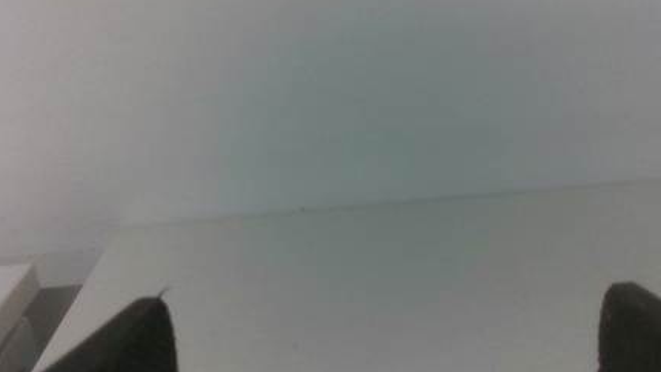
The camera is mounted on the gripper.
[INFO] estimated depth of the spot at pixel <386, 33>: 0.601 metres
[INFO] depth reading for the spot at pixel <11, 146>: 0.646 metres
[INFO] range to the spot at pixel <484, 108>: 0.631 metres
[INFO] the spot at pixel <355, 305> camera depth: 0.514 metres
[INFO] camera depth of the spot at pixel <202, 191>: 0.665 metres
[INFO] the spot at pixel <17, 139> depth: 0.643 metres
